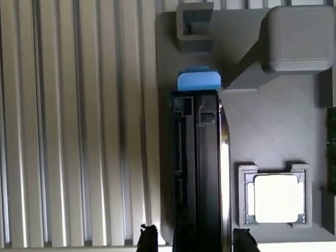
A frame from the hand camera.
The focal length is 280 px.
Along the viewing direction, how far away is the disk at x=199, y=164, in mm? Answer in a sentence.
In this image, the depth of the disk at x=199, y=164 is roughly 111 mm.
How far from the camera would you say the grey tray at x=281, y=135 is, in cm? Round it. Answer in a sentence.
The grey tray at x=281, y=135 has a depth from the camera of 25 cm.
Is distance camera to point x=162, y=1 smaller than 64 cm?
yes
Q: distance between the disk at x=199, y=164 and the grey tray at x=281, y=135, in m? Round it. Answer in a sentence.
The vector from the disk at x=199, y=164 to the grey tray at x=281, y=135 has a length of 0.17 m.
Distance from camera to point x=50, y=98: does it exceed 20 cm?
yes
